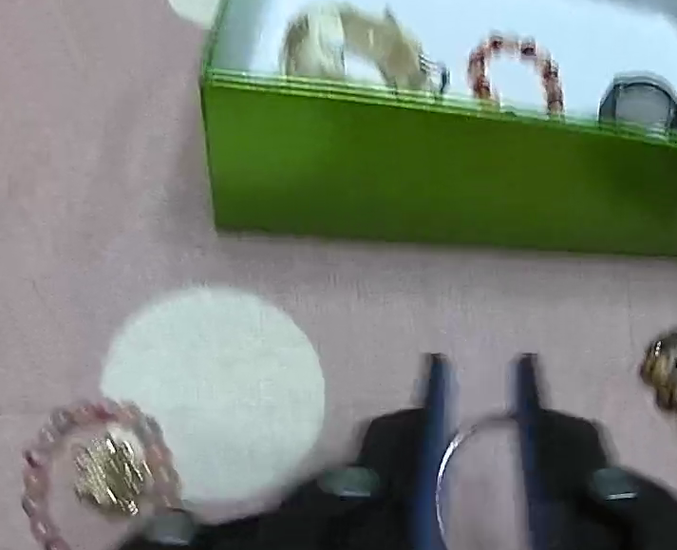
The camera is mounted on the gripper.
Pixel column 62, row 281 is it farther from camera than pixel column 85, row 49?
Nope.

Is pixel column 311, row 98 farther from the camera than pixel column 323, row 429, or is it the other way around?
pixel column 323, row 429

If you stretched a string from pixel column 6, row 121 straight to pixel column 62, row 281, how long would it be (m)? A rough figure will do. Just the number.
0.09

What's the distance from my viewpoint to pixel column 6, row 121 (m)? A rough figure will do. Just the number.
0.22

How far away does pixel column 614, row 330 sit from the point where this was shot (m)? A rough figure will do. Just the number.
0.20

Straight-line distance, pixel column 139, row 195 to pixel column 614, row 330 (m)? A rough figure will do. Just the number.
0.19

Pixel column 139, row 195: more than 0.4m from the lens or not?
Nope.

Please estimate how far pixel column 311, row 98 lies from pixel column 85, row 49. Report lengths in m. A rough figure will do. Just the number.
0.16

